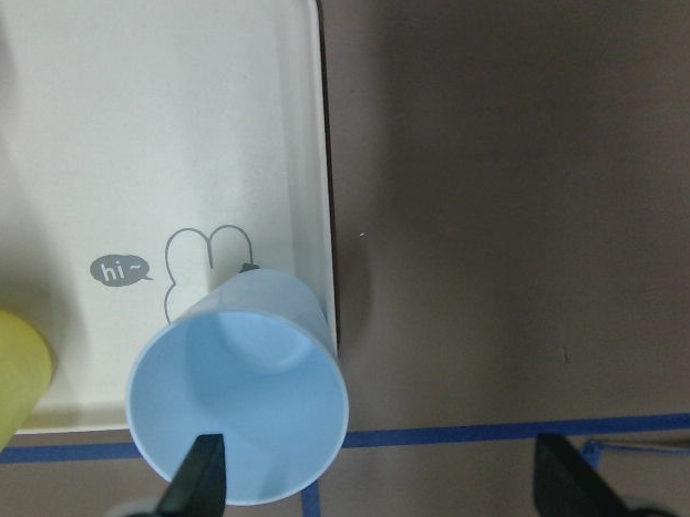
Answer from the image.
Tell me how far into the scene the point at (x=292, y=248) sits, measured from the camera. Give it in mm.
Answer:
About 249 millimeters
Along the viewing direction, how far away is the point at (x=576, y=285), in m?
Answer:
About 0.259 meters
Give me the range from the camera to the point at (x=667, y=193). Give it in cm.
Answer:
About 24.7 centimeters
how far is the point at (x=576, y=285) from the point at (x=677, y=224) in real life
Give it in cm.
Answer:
About 5.6 centimeters
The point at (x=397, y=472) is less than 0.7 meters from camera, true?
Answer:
Yes
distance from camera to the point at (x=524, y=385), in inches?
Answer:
About 10.7 inches
